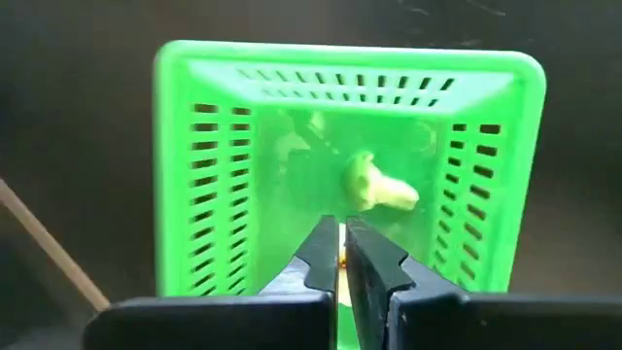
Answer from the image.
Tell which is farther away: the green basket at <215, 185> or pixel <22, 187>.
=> Pixel <22, 187>
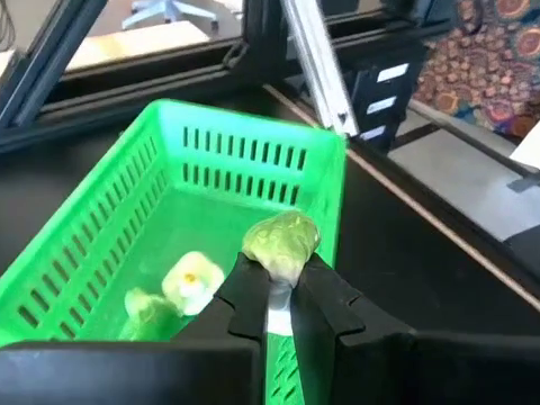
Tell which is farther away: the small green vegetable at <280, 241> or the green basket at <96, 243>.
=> The green basket
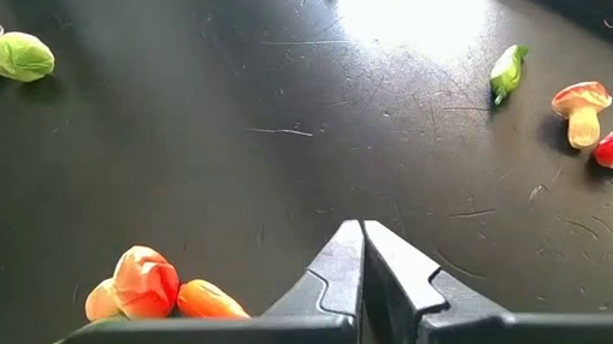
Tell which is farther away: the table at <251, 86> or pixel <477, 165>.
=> The table at <251, 86>
